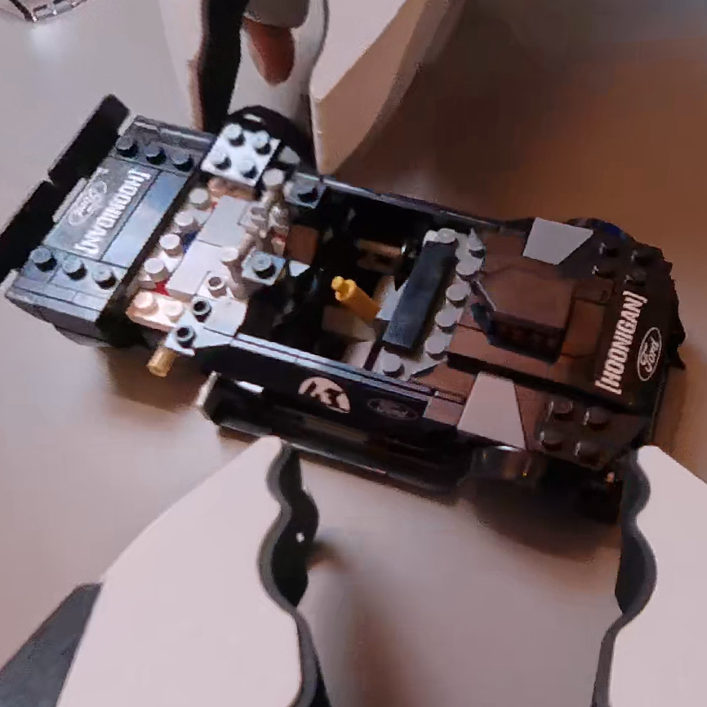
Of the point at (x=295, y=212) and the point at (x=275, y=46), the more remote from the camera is the point at (x=275, y=46).
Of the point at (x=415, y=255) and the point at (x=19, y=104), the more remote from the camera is the point at (x=19, y=104).
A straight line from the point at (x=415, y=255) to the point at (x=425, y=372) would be 4.0 cm long.
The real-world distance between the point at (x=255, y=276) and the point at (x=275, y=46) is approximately 10.1 cm.
